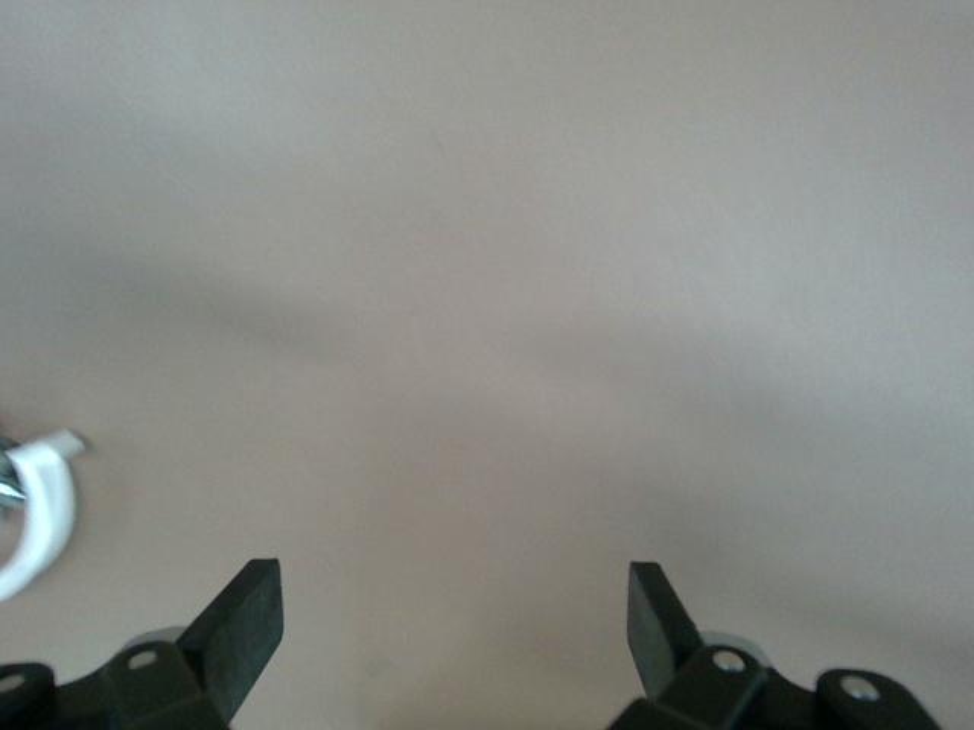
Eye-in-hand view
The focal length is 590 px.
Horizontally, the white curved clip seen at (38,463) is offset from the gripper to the left.
